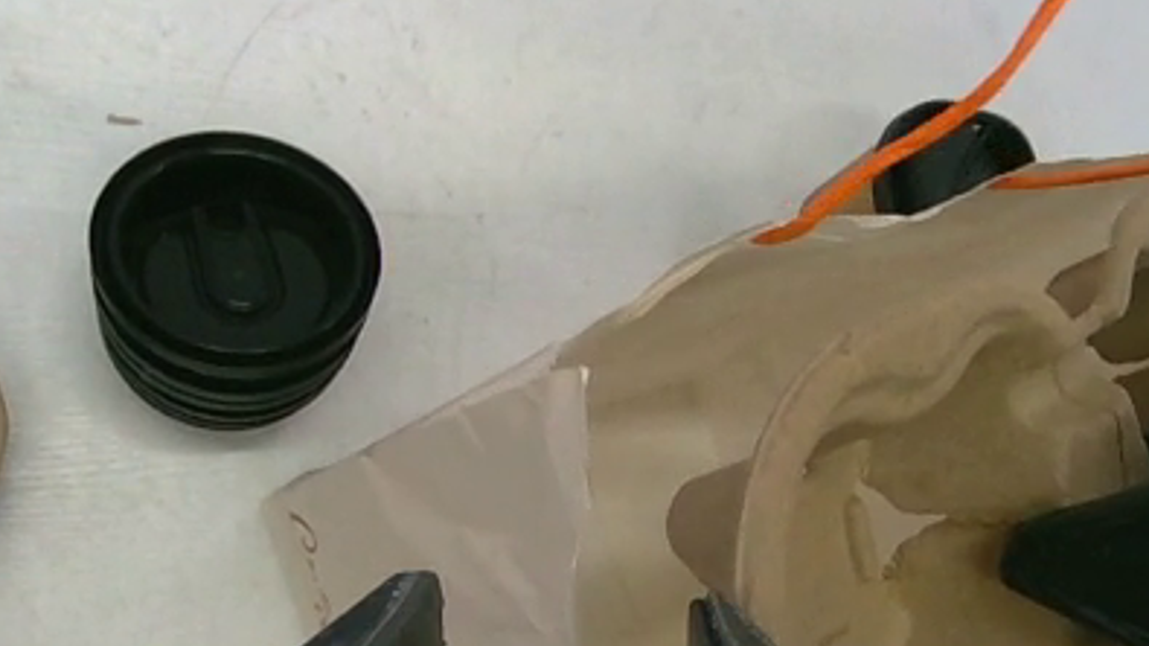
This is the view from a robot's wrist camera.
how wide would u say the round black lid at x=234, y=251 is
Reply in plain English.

Measured across, the round black lid at x=234, y=251 comes to 0.089 metres.

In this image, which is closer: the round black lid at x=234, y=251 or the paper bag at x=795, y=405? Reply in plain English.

Comparing how far the round black lid at x=234, y=251 and the paper bag at x=795, y=405 are from the camera, the nearer is the paper bag.

